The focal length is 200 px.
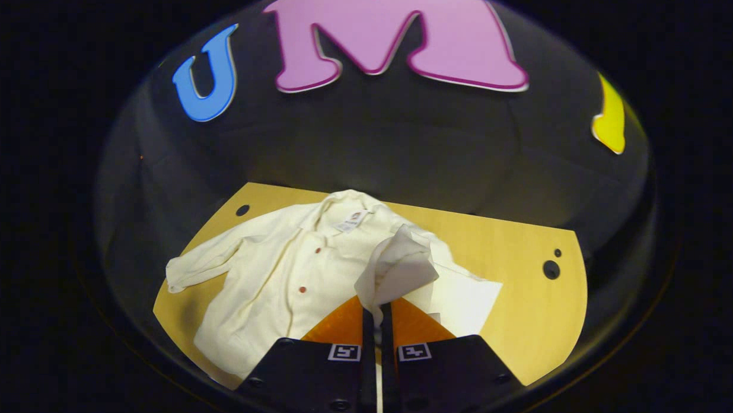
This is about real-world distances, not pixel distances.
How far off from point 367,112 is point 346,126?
0.054 meters

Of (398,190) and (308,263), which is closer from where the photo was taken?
(308,263)

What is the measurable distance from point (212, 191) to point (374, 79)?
2.312 ft

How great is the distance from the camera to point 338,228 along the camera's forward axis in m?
0.411

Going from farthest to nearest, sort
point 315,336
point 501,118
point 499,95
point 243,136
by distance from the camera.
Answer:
point 243,136 → point 501,118 → point 499,95 → point 315,336

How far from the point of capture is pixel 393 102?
0.240m

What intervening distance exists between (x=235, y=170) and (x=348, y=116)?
499 millimetres

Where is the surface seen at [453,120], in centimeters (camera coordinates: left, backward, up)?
(-12.7, -23.4, 14.5)

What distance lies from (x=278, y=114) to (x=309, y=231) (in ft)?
0.947

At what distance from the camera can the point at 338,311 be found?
10.3 cm

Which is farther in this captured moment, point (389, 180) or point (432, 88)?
point (389, 180)

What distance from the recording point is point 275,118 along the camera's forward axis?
320 millimetres

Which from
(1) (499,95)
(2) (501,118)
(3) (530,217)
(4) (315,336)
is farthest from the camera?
(3) (530,217)

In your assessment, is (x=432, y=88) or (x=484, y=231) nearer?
(x=432, y=88)

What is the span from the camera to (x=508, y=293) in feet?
0.758

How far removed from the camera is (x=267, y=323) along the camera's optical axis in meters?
0.229

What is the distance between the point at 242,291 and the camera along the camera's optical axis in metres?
0.292

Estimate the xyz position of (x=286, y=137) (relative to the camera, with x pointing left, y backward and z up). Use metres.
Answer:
(0.176, -0.364, 0.171)

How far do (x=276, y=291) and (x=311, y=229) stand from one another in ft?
0.555

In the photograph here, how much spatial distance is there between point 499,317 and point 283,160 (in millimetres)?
597

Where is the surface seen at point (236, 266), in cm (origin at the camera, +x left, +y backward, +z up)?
(30.5, -34.6, -15.3)

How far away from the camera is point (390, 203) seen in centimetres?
46.5

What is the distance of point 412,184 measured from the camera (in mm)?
384
